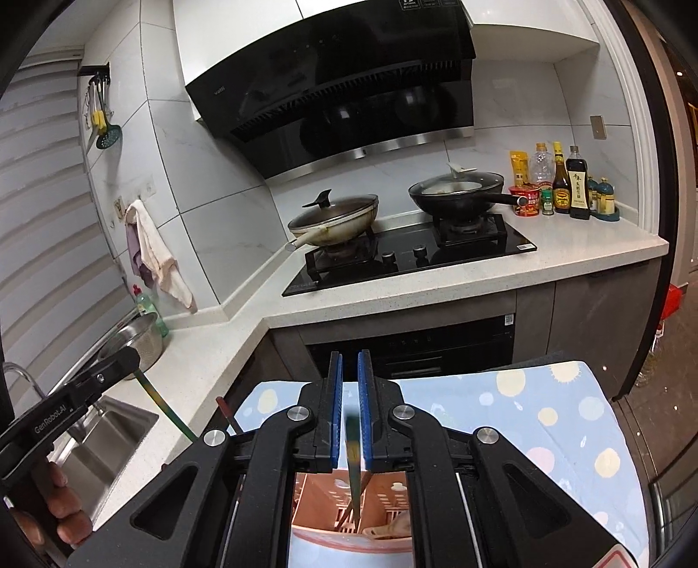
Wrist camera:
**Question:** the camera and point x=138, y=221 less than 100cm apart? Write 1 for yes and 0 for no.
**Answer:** 1

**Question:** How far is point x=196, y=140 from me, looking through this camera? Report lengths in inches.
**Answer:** Roughly 27.2in

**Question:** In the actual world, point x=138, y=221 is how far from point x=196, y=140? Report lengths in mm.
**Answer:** Roughly 331mm

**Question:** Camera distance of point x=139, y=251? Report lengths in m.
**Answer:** Roughly 0.656m

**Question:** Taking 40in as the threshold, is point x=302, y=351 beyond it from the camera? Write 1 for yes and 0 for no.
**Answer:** 0

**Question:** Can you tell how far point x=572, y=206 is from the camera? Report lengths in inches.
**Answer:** Roughly 27.4in

